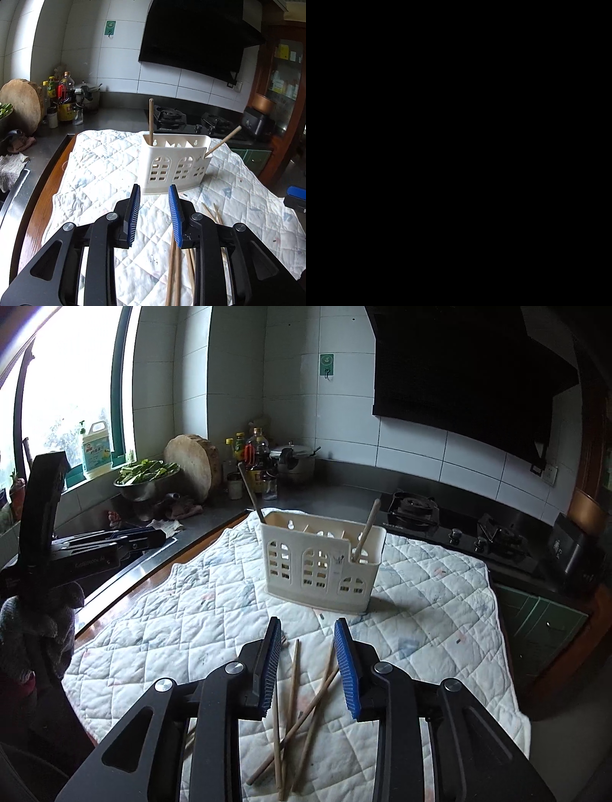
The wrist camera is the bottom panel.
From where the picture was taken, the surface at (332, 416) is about 1005 mm away.
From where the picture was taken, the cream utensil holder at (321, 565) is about 362 mm away.
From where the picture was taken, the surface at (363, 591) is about 373 mm away.
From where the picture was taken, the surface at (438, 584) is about 470 mm away.
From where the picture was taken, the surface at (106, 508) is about 689 mm away.
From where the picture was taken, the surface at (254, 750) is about 206 mm away.
